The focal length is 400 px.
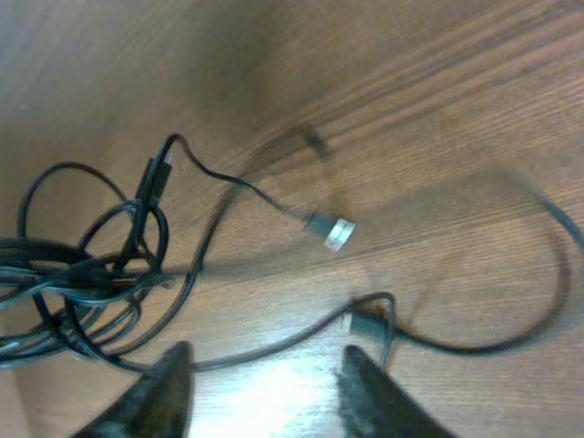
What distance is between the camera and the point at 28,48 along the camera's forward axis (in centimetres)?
50.9

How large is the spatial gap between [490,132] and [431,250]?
74 mm

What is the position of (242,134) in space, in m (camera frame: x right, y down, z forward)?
(-0.040, -0.067, 0.314)

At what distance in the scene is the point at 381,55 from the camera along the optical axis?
0.24 m

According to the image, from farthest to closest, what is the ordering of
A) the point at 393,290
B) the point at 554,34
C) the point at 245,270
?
the point at 245,270
the point at 393,290
the point at 554,34

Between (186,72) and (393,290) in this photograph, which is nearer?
(393,290)

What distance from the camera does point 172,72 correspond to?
35.1cm

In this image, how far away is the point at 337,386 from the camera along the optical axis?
0.30m

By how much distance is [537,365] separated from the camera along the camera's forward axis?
0.22 metres

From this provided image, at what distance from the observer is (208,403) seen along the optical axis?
393 mm

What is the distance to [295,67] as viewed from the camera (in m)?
0.28

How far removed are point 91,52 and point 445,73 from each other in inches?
15.00

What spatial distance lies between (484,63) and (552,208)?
82 millimetres

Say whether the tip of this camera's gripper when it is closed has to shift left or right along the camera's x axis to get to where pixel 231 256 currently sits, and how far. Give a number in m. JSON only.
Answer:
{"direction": "left", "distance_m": 0.047}

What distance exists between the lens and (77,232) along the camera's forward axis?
0.51m

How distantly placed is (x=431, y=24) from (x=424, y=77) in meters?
0.03

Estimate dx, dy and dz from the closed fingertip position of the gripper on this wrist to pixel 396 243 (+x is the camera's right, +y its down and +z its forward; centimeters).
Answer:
(7.1, -1.9, 16.0)

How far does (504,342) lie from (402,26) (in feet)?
0.62

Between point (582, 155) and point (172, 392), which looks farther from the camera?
point (582, 155)

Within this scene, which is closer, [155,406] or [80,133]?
[155,406]

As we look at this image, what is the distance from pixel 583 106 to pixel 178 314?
1.189 feet

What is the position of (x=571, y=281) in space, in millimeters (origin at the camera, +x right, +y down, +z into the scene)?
(140, 31, 204)

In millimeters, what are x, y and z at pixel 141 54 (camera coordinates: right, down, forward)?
(-146, -159, 372)

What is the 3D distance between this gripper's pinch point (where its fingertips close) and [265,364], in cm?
26.0

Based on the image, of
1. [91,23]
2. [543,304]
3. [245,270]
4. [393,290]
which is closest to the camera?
[543,304]

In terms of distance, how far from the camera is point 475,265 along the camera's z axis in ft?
0.75

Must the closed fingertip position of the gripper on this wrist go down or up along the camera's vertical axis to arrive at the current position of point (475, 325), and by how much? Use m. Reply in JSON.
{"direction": "down", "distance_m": 0.027}
